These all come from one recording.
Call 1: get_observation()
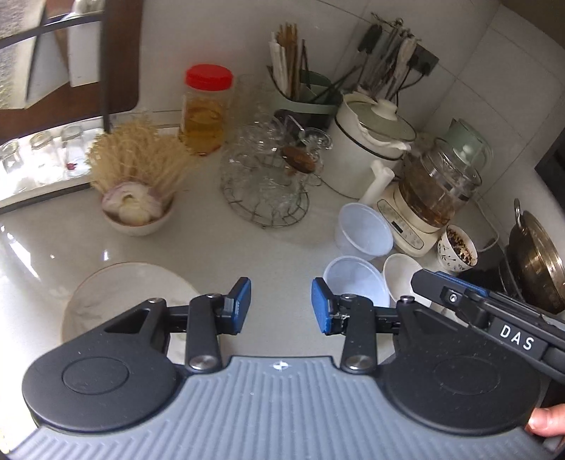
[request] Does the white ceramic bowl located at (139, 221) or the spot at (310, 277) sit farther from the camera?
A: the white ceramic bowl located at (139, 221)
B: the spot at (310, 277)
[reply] B: the spot at (310, 277)
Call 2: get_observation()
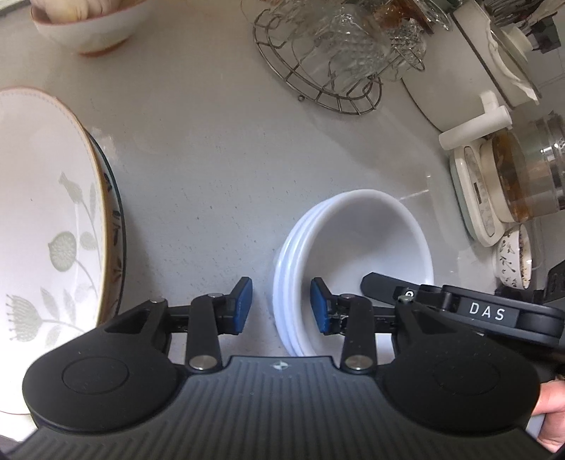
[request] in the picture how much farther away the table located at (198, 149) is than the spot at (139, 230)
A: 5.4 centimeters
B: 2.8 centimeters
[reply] B: 2.8 centimeters
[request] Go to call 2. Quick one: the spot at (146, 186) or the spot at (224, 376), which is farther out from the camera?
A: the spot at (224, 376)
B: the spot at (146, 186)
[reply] B: the spot at (146, 186)
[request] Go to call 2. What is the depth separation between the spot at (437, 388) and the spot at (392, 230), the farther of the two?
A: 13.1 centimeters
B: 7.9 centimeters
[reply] A: 13.1 centimeters
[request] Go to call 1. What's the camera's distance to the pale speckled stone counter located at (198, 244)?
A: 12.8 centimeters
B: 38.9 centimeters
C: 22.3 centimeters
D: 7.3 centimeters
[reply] B: 38.9 centimeters
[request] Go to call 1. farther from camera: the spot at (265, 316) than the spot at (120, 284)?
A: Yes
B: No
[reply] A: Yes
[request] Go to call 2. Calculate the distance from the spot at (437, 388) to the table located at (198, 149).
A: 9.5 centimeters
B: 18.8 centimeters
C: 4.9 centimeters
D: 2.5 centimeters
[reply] B: 18.8 centimeters
